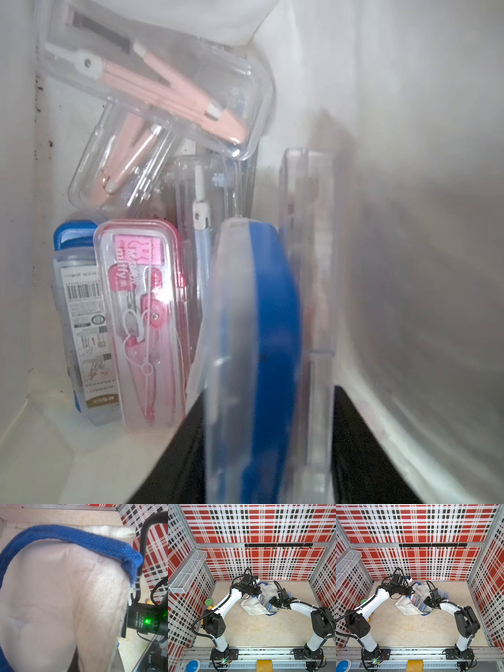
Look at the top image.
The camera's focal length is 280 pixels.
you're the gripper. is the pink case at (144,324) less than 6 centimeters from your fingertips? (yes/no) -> no
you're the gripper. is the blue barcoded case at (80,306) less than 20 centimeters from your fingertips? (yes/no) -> yes
